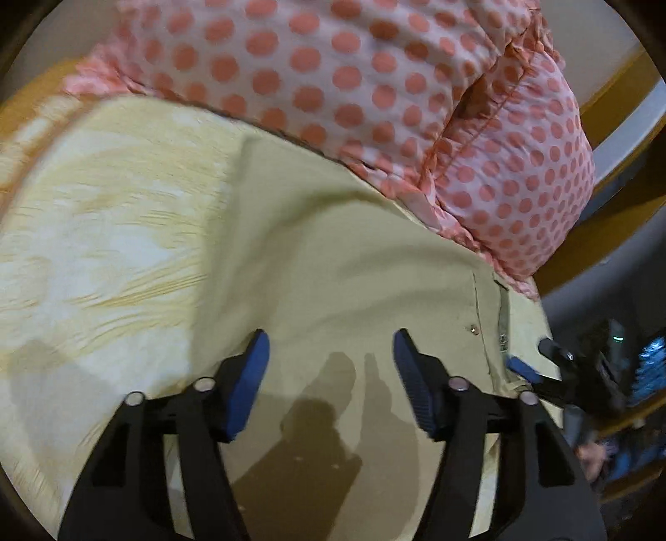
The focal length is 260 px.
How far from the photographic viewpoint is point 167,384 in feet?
0.283

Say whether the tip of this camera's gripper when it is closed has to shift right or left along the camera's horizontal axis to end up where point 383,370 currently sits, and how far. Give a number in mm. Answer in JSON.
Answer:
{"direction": "right", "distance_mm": 31}

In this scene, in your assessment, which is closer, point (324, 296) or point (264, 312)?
point (264, 312)

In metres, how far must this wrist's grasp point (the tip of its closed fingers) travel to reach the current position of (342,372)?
0.021

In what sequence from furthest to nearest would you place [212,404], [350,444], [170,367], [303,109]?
1. [303,109]
2. [350,444]
3. [170,367]
4. [212,404]

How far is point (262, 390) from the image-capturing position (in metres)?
0.107

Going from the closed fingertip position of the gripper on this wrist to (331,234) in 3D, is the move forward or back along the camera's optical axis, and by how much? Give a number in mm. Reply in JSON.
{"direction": "forward", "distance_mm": 33}

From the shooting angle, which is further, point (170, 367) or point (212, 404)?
point (170, 367)

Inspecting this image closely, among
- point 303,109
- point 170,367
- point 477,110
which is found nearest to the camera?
point 170,367

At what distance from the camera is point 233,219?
5.62 inches

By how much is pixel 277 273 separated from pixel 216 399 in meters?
0.079

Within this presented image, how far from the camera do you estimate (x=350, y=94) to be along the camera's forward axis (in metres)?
0.200

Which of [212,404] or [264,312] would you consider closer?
[212,404]

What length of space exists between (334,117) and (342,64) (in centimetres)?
5.7

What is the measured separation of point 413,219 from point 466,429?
25.8 centimetres

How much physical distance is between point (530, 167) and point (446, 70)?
0.655ft

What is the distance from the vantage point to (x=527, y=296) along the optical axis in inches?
18.83

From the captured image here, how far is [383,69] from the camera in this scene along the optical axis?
188mm

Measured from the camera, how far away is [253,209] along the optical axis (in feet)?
0.491

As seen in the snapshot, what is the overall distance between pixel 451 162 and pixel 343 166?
191mm

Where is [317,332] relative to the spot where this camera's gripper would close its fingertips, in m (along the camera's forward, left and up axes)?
(0.005, 0.008, 0.002)

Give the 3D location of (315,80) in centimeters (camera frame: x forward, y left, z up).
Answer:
(18.4, 1.5, 17.5)

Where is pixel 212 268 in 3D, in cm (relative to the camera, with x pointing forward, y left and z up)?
(12.8, 6.5, 0.2)

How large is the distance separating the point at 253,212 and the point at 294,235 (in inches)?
1.16

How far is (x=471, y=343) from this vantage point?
0.718 ft

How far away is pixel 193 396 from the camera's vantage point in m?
0.066

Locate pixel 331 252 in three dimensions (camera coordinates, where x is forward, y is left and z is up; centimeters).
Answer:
(15.9, 0.0, 1.3)
